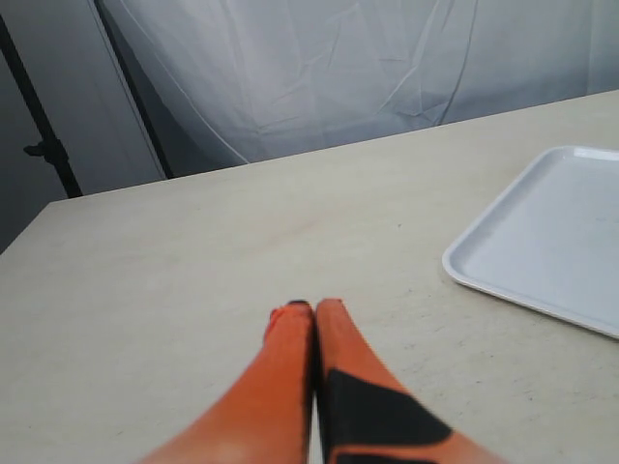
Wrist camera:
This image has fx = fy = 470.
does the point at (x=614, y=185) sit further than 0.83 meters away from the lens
no

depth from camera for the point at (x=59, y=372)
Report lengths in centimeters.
about 40.9 centimeters

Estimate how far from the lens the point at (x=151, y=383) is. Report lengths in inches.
about 14.9 inches

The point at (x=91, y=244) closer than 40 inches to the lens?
yes

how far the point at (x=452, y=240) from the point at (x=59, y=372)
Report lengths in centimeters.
about 37.2 centimeters

